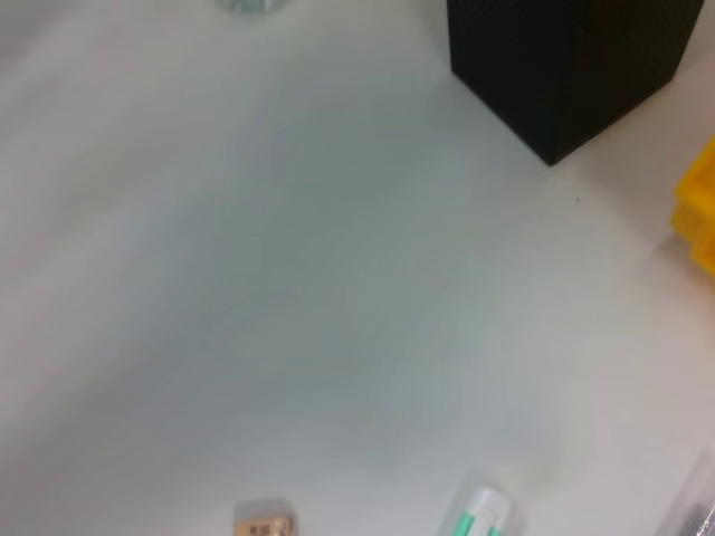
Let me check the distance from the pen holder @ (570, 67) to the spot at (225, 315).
Roughly 6.8 inches.
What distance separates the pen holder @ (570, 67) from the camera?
9.3 inches, roughly.
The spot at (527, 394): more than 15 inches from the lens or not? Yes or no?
no
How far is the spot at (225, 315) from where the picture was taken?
That's 11.7 inches.
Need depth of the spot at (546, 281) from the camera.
11.0 inches or so.
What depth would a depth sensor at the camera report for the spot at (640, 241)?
Somewhere near 11.0 inches.
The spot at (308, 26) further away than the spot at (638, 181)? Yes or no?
yes
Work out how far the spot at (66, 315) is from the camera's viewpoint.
I'd estimate 12.2 inches.
